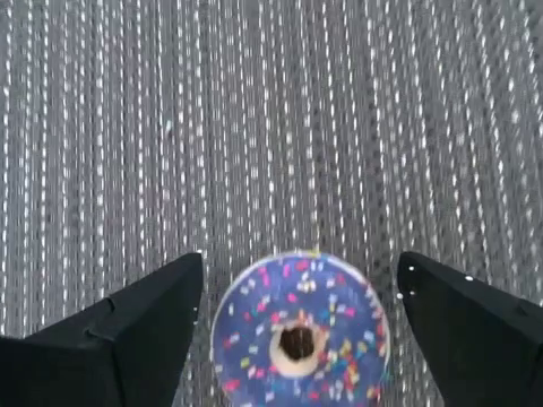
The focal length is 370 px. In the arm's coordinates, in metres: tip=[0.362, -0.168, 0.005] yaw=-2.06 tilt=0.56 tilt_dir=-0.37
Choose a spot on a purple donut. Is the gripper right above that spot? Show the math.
Purple donut: at (296, 335)
Going straight down, the gripper lands at: (303, 271)
Error right in the image: about -0.003 m
Error up in the image: about -0.018 m
Image right, in the arm's axes = (cos(yaw), sin(yaw)) = (cos(-2.06), sin(-2.06)) = (-0.470, -0.883)
Image up, in the arm's axes = (-sin(yaw), cos(yaw)) = (0.883, -0.470)
Move = error right * image right + error up * image up = -0.003 * (-0.470, -0.883) + (-0.018) * (0.883, -0.470) = (-0.014, 0.011) m
Target = tip + move = (0.362, -0.168) + (-0.014, 0.011) = (0.348, -0.157) m
Length of the move = sqrt((-0.014)^2 + 0.011^2) = 0.018 m
Lined up (within 0.02 m)? 0.018 < 0.02, so yes
